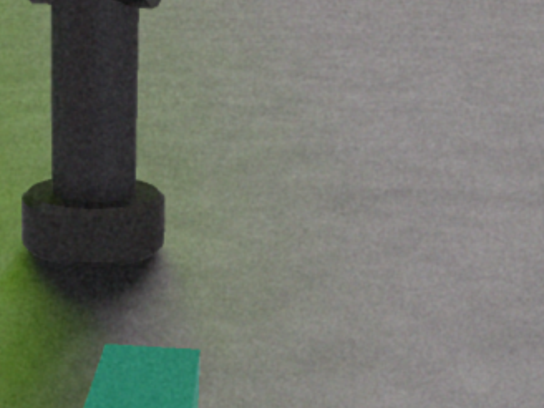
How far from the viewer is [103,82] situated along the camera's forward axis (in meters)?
0.648

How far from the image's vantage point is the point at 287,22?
6.192ft

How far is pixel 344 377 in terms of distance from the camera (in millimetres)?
531

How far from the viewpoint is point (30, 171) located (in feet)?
2.854

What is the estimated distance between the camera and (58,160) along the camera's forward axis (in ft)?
2.186

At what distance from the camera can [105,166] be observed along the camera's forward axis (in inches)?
26.04

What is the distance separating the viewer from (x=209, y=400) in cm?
49.7

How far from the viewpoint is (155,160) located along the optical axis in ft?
3.034

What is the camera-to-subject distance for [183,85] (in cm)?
127.2
